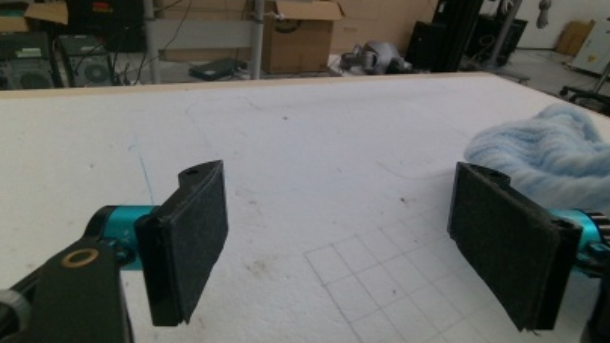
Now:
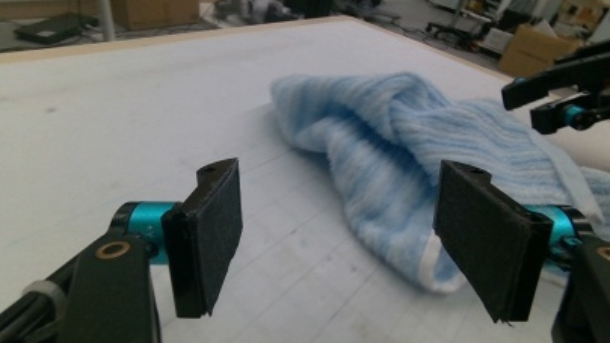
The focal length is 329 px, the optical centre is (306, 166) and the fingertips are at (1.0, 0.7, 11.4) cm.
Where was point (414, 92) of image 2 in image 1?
[579, 127]
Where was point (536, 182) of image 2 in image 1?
out of view
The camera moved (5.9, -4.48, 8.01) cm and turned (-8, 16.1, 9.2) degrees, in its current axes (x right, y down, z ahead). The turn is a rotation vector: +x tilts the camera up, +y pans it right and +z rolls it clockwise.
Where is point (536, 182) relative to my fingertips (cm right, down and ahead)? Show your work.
Same point in image 1: out of view, so can't triangulate
Depth ≈ 19.1 cm
Right of the camera ≈ 13.5 cm
Down from the camera ≈ 0.9 cm
Offset = (right, down, depth) − fingertips = (13.5, 0.9, 19.1) − (1.0, 0.7, 11.4) = (12.5, 0.2, 7.7) cm
Between the fingers? no
